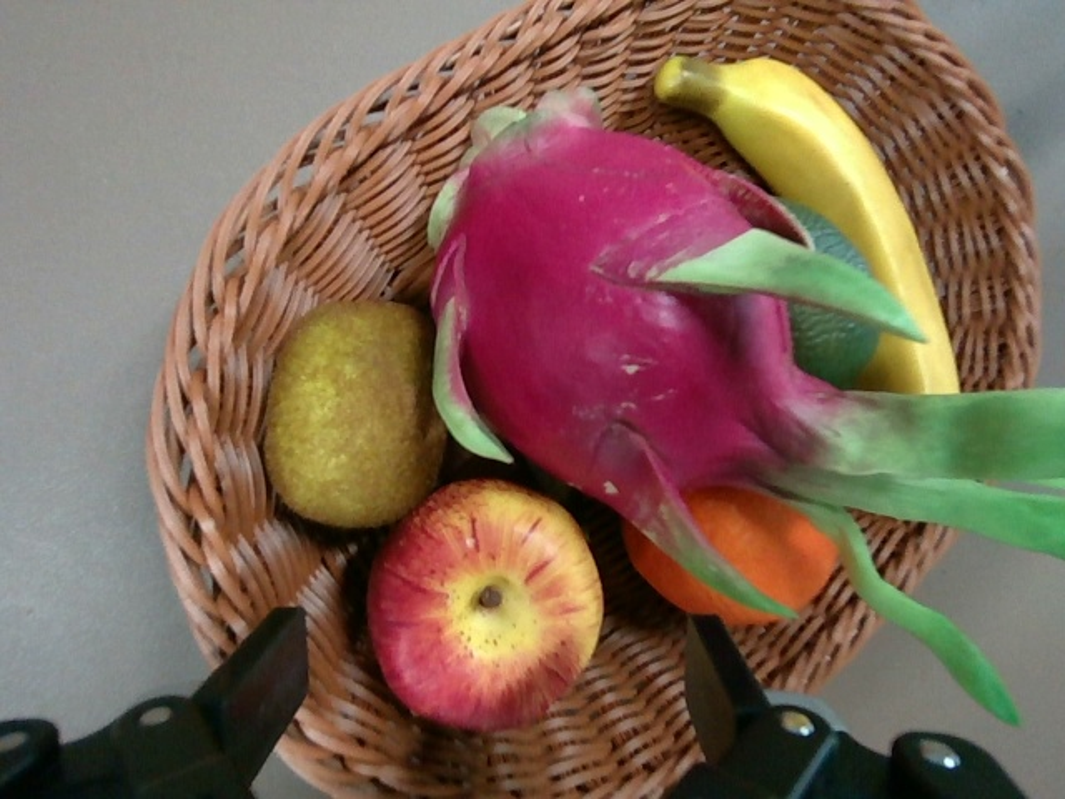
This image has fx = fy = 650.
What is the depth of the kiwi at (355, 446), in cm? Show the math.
True size: about 6.5 cm
Edge pixels: (355, 302), (355, 531)
Size in pixels = 531 - 302 = 229 px
Distance = focal length * true size / size in pixels = 650 * 6.5 / 229 = 18.4 cm
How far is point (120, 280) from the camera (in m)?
0.215
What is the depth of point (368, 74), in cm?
24.3
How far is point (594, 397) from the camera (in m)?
0.161
